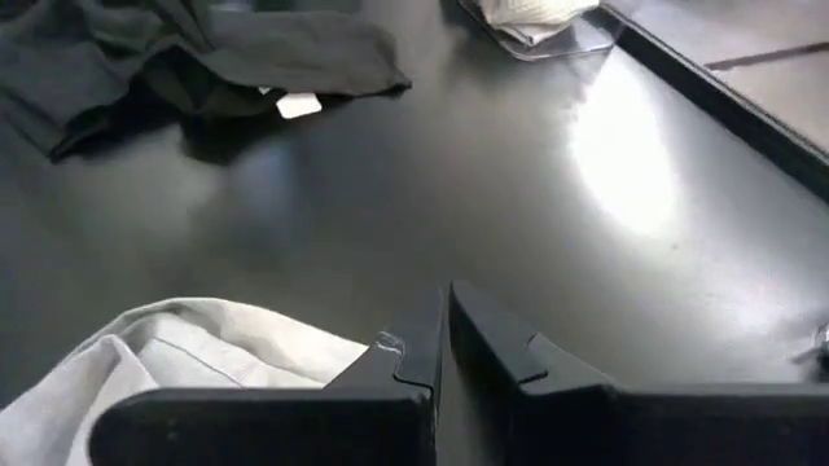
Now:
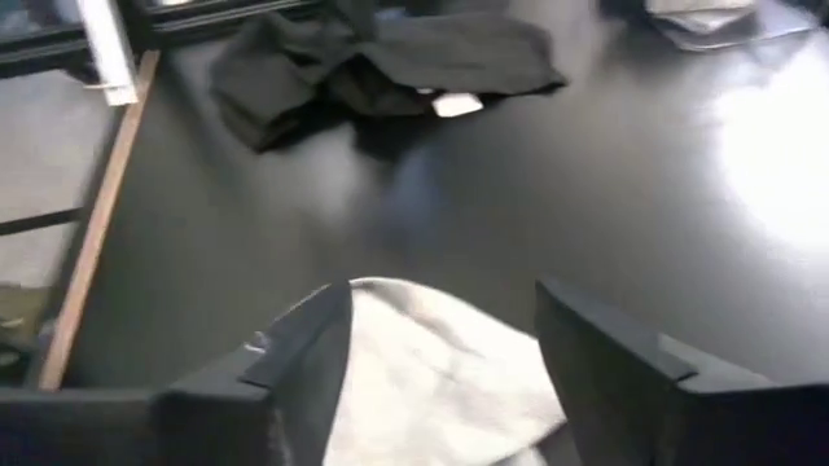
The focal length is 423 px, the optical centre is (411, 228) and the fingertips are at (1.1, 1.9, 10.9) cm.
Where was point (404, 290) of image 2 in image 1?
[219, 311]
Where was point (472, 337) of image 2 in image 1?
[294, 354]
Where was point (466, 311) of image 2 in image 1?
[292, 327]
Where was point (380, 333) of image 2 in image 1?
[187, 360]
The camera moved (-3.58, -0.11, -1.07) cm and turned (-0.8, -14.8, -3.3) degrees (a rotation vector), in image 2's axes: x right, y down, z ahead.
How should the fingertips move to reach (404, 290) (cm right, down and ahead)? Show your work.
In image 1: (219, 311)
Lens distortion: small
Corrected for the turn = (219, 311) rotated by (0.8, 14.8, 3.3) degrees = (336, 291)
Disparity in x = 336 - 404 = -68 px
Pixels from centre = 336 - 411 = -75 px
Depth = (focal length * move right - pixels from centre * move ahead) / disparity = (423 * (-3.58) - (-75) * (-1.07)) / (-68) = (-1514.34 - 80.25) / (-68) = -1594.59 / (-68) = 23.4 cm
Right of the camera = (x - centre x) * depth / focal length = (404 - 411) * 23.4 / 423 = -0.4 cm
Down from the camera = (y - centre y) * depth / focal length = (290 - 228) * 23.4 / 423 = 3.4 cm
Offset = (right, down, depth) - fingertips = (-0.4, 3.4, 23.4) - (1.1, 1.9, 10.9) = (-1.5, 1.5, 12.5) cm
Between the fingers? no
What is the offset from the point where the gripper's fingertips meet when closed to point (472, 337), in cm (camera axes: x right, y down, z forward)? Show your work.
In image 1: (294, 354)
Lens distortion: small
Corrected for the turn = (294, 354) rotated by (0.8, 14.8, 3.3) degrees = (400, 339)
Disparity in x = 400 - 472 = -72 px
Pixels from centre = 400 - 411 = -11 px
Depth = (focal length * move right - pixels from centre * move ahead) / disparity = (423 * (-3.58) - (-11) * (-1.07)) / (-72) = (-1514.34 - 11.77) / (-72) = -1526.11 / (-72) = 21.2 cm
Right of the camera = (x - centre x) * depth / focal length = (472 - 411) * 21.2 / 423 = 3.1 cm
Down from the camera = (y - centre y) * depth / focal length = (337 - 228) * 21.2 / 423 = 5.5 cm
Offset = (right, down, depth) - fingertips = (3.1, 5.5, 21.2) - (1.1, 1.9, 10.9) = (2.0, 3.6, 10.3) cm
Between the fingers? no
